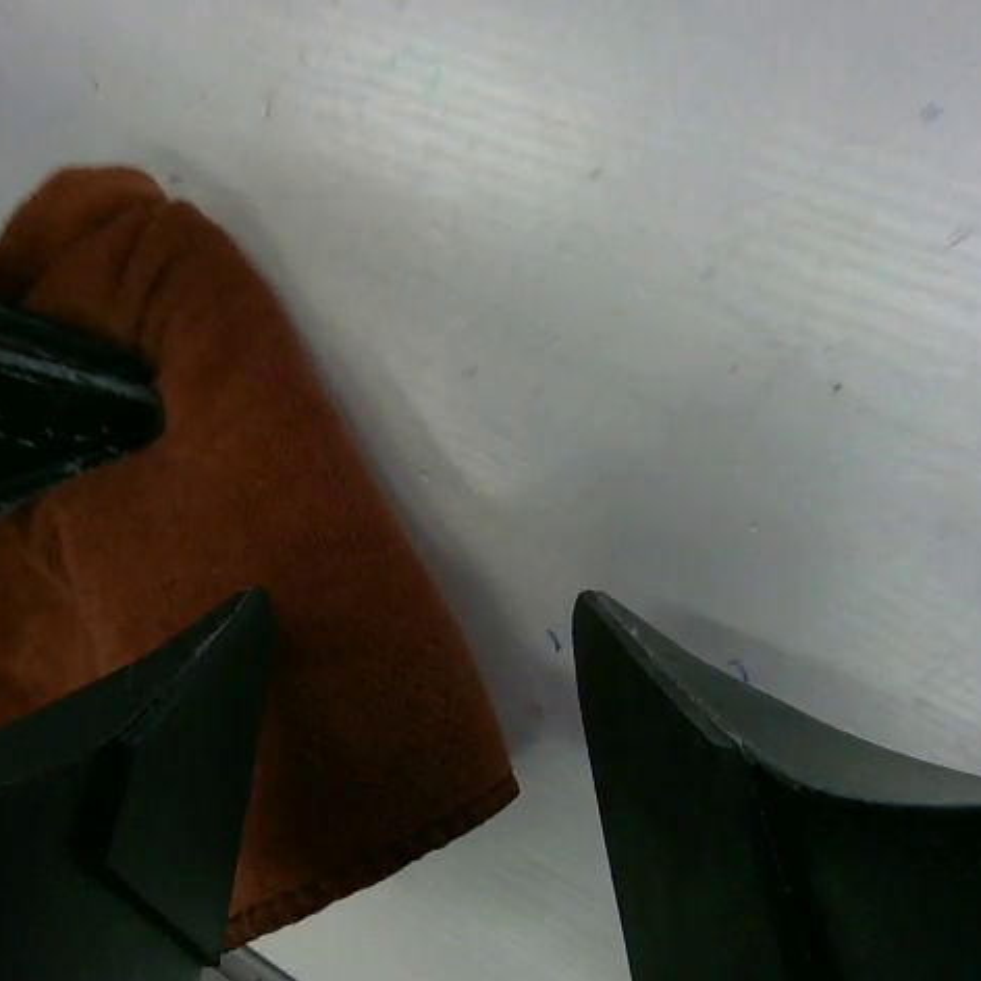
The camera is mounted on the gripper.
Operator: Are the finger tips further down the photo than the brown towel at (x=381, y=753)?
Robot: No.
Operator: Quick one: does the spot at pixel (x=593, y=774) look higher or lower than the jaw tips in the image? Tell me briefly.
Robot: The spot at pixel (x=593, y=774) is lower in the image.
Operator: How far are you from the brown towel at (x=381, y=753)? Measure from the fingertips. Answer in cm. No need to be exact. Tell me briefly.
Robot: Approximately 3 centimeters.
